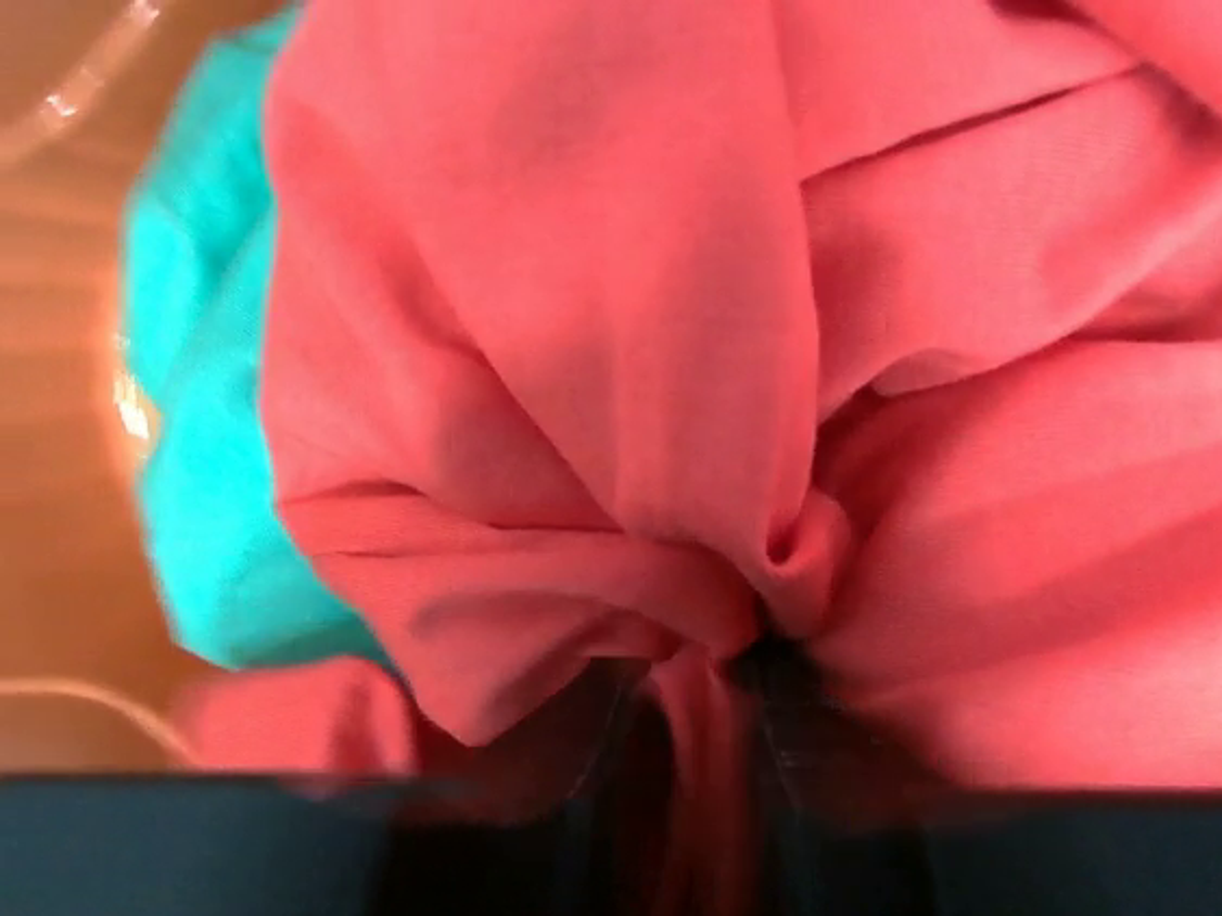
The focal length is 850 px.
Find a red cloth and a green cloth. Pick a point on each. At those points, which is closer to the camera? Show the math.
Red cloth: at (938, 337), depth ≈ 10.4 cm
Green cloth: at (244, 595), depth ≈ 14.3 cm
Comparison: 10.4 < 14.3
Answer: red cloth
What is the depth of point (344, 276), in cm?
10.8
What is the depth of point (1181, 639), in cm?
10.2
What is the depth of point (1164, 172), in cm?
10.5
